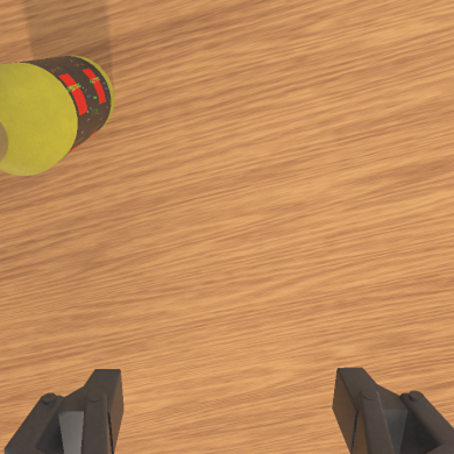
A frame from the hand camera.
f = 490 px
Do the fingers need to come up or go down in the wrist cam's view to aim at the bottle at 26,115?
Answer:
Direction: up.
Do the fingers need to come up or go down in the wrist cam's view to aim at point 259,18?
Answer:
Direction: up.
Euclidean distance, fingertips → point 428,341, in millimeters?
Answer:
410 mm from the fingertips.
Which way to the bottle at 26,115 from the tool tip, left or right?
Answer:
Left.
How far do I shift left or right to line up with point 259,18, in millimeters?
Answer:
For point 259,18: 37 mm to the right.
